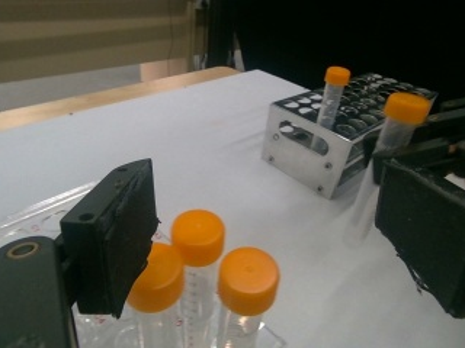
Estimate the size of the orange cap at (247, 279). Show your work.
True size ≈ 2.2 cm
Edge pixels: (241, 313), (254, 248)
Size in pixels = √((254 − 241)² + (313 − 248)²) = 66 px
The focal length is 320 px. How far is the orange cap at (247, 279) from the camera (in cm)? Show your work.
Depth = focal length × true size ÷ size in pixels = 320 × 2.2 ÷ 66 = 10.7 cm
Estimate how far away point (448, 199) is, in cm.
7.1
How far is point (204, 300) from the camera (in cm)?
13.5
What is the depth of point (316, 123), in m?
0.317
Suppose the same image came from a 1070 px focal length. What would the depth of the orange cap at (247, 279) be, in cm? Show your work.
Depth = focal length × true size ÷ size in pixels = 1070 × 2.2 ÷ 66 = 35.7 cm
